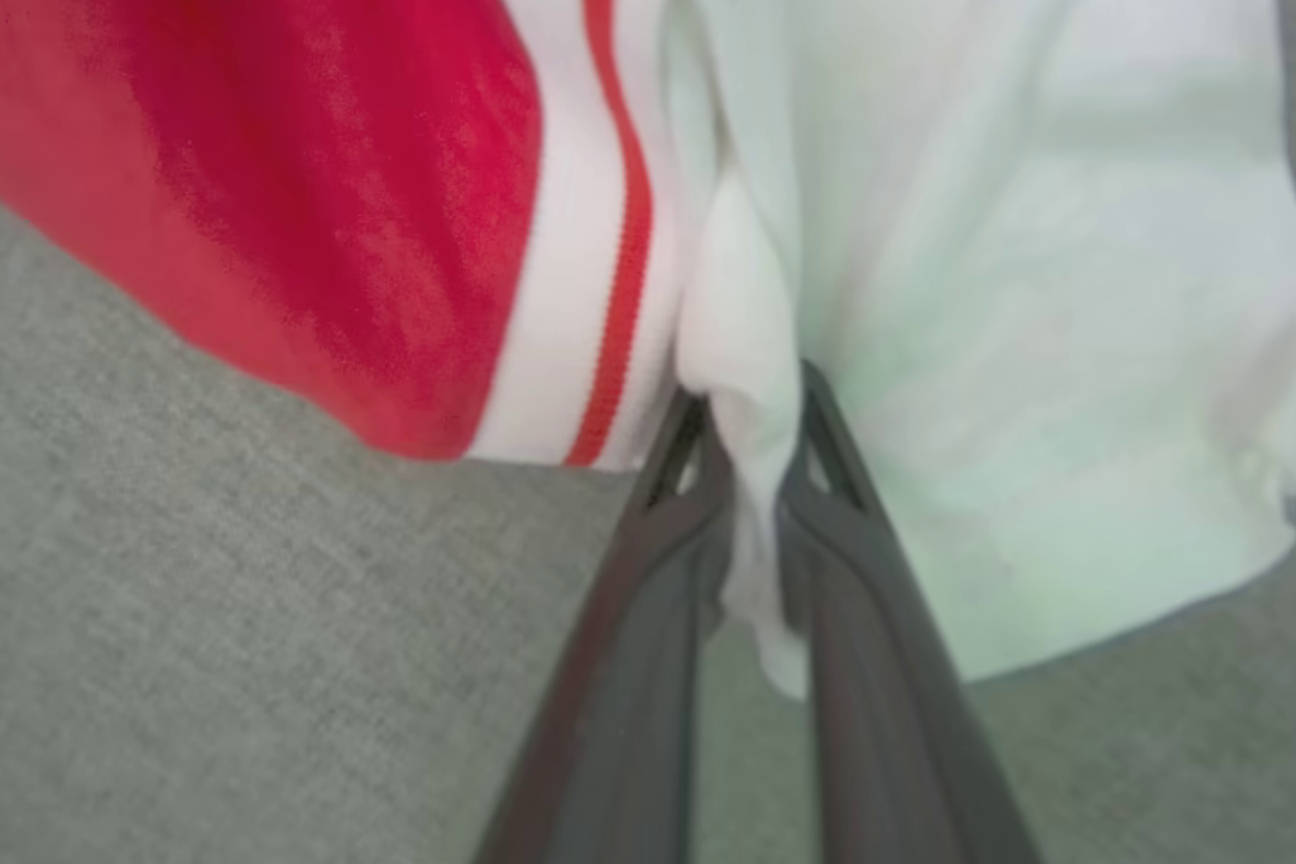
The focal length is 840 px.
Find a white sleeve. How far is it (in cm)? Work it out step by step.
Pixel: (1015, 174)
Endpoints: (706, 224), (1287, 164)
Size in pixels = sqrt((1287 - 706)^2 + (224 - 164)^2) = 584 px
Real size: about 6.9 cm
Depth = focal length * real size / size in pixels = 840 * 6.9 / 584 = 9.9 cm
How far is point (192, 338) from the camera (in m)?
0.096
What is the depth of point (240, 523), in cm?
10.1
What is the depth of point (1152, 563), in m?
0.104
